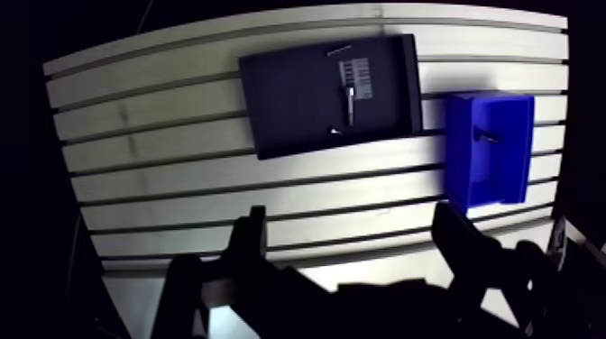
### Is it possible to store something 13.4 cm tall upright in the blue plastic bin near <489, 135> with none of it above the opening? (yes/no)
No.

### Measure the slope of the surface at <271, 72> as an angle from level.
1°.

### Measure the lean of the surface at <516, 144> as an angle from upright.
3°.

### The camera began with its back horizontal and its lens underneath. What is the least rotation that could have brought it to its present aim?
20°.

